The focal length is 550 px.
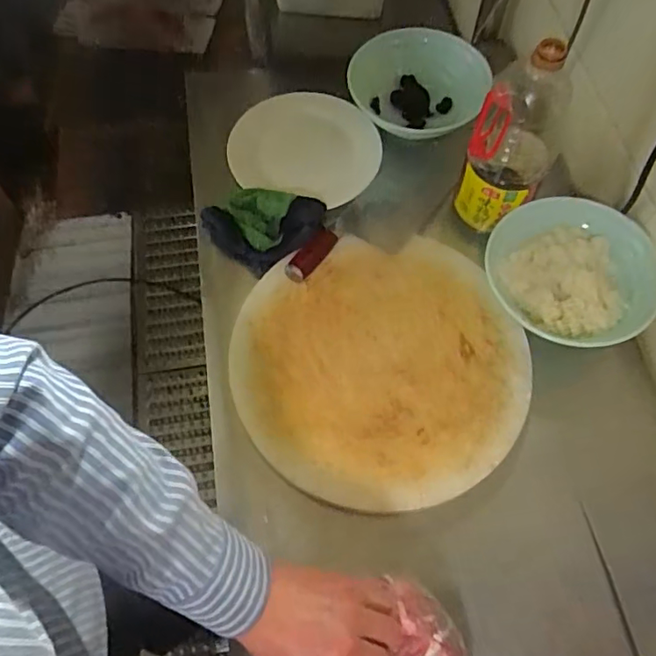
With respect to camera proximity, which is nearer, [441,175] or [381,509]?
[381,509]

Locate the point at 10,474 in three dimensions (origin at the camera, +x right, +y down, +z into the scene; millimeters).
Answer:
(-194, 90, 338)

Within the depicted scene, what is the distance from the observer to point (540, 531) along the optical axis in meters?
0.65

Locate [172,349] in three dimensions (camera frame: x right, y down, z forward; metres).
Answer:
(-0.445, 0.061, 1.582)

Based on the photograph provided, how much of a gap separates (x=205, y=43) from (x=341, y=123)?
167.9cm

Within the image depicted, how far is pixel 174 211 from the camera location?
5.719 feet

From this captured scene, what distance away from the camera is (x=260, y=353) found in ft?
2.36

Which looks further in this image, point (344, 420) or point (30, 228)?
point (30, 228)

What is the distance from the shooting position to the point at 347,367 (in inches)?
27.95

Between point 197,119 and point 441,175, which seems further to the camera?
point 197,119

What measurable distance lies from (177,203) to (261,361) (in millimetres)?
1161

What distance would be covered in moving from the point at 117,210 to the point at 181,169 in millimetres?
250

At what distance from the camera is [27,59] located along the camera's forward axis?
1600 mm

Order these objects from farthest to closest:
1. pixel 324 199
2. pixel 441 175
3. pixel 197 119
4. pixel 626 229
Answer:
pixel 197 119
pixel 441 175
pixel 324 199
pixel 626 229

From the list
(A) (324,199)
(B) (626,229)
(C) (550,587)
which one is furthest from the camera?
(A) (324,199)

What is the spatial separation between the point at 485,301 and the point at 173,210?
1254mm

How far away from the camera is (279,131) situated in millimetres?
899

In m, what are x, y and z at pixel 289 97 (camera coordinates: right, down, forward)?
(-0.065, -0.390, 0.937)

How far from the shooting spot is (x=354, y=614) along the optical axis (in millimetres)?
451

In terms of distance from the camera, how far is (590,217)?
0.76 m

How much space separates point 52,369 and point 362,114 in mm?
694

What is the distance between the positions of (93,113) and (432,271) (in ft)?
4.46

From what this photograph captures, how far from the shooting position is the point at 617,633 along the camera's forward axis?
610 millimetres
